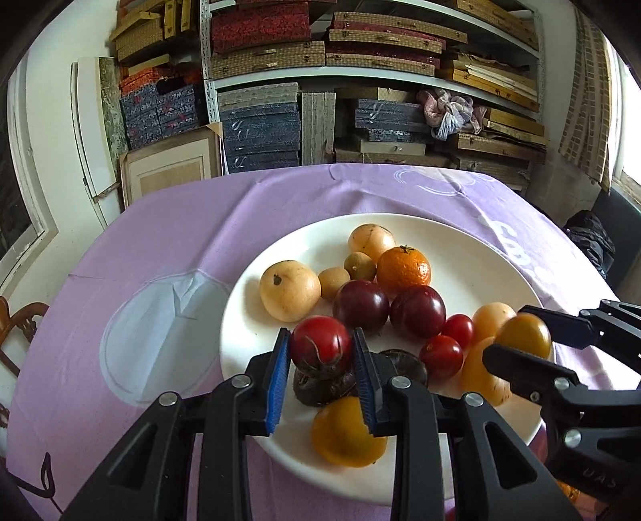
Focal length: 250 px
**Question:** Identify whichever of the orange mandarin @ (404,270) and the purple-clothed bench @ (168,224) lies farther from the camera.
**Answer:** The purple-clothed bench

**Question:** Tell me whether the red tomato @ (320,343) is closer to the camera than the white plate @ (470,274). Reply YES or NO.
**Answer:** YES

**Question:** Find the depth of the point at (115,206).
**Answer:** 100.8 centimeters

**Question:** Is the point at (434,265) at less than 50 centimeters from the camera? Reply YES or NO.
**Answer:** YES

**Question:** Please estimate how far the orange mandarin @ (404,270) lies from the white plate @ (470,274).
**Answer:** 9.3 centimeters

